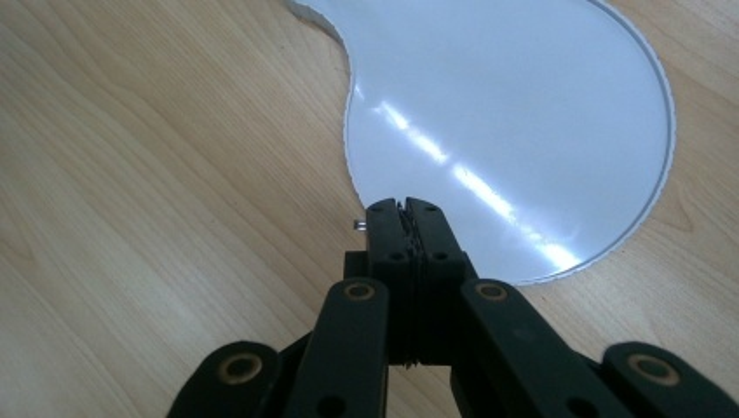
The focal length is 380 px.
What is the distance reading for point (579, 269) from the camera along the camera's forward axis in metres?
0.189

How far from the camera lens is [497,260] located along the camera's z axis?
0.196 metres

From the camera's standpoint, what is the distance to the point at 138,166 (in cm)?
24.4

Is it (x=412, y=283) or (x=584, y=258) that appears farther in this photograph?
(x=584, y=258)

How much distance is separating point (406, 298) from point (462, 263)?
0.046 feet

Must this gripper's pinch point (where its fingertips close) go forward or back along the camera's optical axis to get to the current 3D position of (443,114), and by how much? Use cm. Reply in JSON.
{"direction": "forward", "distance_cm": 9.6}

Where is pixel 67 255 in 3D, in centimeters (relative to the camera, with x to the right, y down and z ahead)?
(-19.9, 3.1, 24.7)

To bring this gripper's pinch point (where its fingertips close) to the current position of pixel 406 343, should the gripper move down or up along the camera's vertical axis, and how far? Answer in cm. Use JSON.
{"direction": "down", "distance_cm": 2.3}

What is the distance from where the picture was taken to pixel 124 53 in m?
0.253

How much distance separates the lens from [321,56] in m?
0.232

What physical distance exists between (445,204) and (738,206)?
148 mm

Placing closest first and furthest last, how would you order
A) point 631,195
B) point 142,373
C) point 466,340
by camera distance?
point 466,340
point 631,195
point 142,373

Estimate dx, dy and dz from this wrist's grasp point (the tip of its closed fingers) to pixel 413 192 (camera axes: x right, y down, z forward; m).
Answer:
(0.016, -0.015, 0.094)

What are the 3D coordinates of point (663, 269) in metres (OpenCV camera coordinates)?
(0.153, 0.031, 0.195)

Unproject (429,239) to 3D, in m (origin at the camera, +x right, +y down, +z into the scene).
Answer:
(0.014, 0.007, 0.090)

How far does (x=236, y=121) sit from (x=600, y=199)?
21.2 centimetres

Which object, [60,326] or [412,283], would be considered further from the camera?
[60,326]

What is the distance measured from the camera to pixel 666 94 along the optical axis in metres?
0.189

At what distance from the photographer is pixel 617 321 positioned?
0.643 feet

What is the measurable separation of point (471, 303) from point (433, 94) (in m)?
0.164

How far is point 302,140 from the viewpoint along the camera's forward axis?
9.02 inches

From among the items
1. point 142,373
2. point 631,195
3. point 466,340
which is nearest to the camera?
point 466,340

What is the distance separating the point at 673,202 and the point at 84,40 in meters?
0.377

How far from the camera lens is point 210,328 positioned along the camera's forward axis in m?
0.229

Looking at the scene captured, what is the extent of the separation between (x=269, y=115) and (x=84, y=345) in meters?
0.189

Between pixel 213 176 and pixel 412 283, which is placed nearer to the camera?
pixel 412 283

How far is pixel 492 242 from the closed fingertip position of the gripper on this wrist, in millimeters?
102
